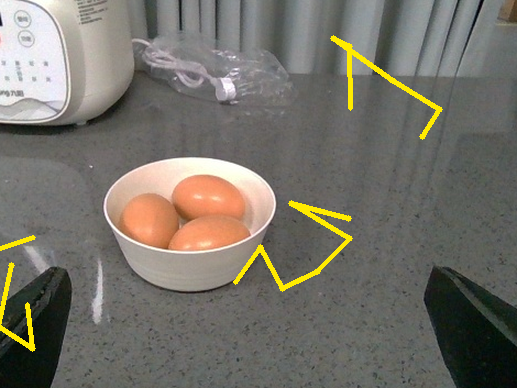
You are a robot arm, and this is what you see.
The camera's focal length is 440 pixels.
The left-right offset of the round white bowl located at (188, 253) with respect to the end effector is 1.8cm to the left.
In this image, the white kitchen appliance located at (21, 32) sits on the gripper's left.
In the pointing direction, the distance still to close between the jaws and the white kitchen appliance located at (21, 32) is 37.0cm.
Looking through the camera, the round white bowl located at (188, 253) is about 25.8cm away.
